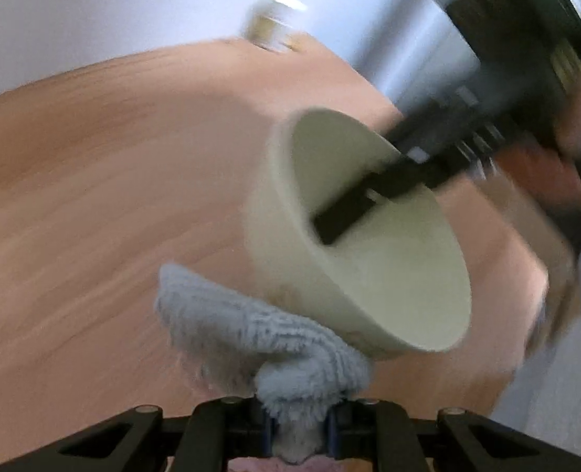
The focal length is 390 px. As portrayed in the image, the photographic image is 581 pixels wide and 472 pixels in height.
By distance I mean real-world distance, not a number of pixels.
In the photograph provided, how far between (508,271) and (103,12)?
0.458 metres

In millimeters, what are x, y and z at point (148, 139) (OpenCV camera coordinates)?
(-104, -73, 274)

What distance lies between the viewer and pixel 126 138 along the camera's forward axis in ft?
0.879

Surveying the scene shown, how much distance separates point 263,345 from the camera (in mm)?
102

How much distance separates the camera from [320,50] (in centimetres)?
48.1

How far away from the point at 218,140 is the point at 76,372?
201mm

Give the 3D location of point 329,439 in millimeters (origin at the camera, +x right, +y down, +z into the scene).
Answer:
(10, 52, 92)

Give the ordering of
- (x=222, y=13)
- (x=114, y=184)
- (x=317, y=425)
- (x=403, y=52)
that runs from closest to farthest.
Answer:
(x=317, y=425), (x=114, y=184), (x=222, y=13), (x=403, y=52)

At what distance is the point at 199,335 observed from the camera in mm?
106

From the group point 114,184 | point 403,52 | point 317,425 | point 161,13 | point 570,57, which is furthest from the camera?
point 403,52

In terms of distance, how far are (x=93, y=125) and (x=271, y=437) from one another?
0.858 feet

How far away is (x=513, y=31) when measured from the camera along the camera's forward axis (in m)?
0.160

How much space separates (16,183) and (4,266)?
0.061 meters

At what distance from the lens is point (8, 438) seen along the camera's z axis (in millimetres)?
133

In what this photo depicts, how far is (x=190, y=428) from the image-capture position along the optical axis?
3.16 inches

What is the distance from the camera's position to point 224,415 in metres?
0.090

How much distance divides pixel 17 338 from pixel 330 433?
0.168 metres

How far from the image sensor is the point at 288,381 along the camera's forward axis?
0.320 feet

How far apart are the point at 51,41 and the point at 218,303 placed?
29.1 centimetres

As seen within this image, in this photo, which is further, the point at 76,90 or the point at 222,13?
the point at 222,13

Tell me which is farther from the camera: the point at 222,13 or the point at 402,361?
the point at 222,13

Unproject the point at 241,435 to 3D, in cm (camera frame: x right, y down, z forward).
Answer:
(-1.2, 4.8, 8.7)

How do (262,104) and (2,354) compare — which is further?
(262,104)
